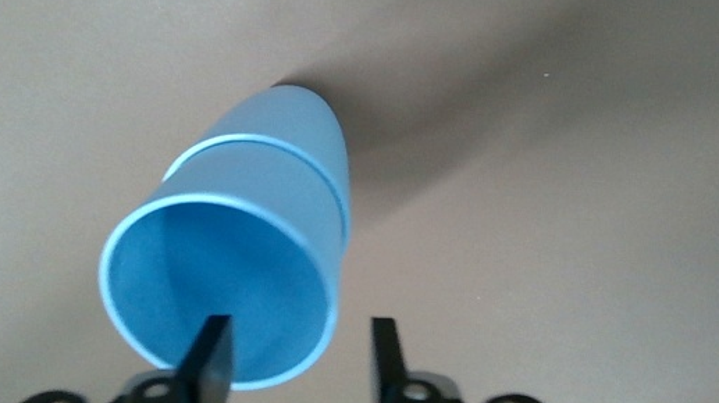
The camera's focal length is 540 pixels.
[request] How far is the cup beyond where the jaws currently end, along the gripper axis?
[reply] 0.071 m
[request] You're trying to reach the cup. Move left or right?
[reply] Left
